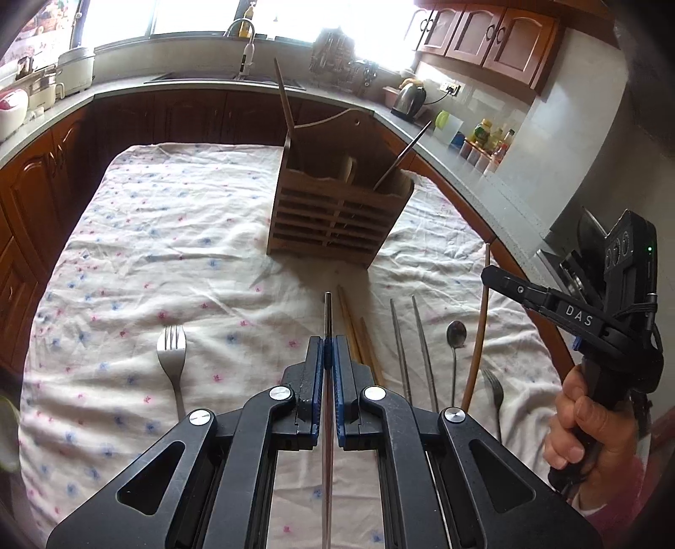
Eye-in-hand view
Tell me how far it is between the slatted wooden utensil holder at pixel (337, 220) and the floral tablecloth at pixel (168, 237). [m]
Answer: about 0.214 m
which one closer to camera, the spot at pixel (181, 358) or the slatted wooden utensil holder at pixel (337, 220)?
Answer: the spot at pixel (181, 358)
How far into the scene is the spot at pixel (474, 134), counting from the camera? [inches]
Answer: about 40.1 in
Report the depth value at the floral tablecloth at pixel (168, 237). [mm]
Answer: about 288 mm
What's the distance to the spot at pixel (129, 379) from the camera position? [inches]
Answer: about 6.7 in
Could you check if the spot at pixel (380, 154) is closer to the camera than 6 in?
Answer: no
